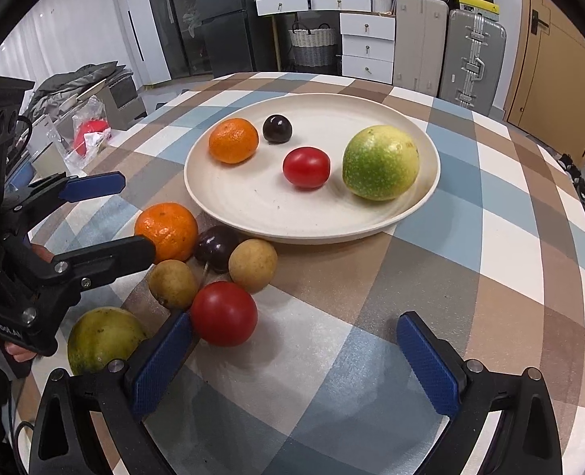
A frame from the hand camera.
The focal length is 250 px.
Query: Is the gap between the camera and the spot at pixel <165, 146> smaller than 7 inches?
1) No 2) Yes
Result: 1
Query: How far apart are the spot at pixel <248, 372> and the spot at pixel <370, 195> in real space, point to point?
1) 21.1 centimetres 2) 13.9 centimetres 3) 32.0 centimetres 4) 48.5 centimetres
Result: 2
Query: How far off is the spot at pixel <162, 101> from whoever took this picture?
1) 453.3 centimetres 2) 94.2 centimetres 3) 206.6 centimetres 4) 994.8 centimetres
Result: 3
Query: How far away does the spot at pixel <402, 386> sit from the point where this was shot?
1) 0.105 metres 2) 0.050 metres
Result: 1
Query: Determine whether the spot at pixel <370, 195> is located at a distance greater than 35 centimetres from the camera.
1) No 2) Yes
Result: 1
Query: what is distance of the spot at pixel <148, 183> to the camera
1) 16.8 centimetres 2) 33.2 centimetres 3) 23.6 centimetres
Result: 3
